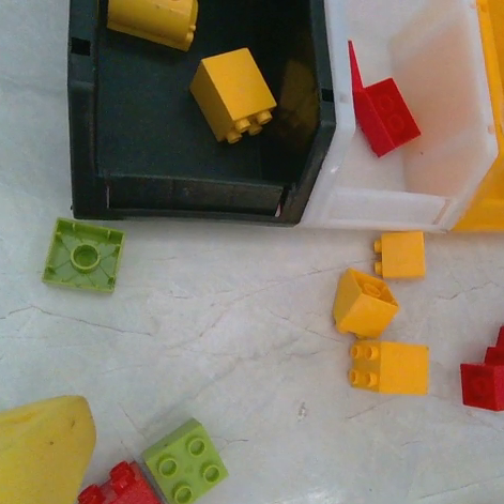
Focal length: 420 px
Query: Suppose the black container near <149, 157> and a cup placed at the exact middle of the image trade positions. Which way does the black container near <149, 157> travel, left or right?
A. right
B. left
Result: A
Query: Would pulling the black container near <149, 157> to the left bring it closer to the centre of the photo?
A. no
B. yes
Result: A
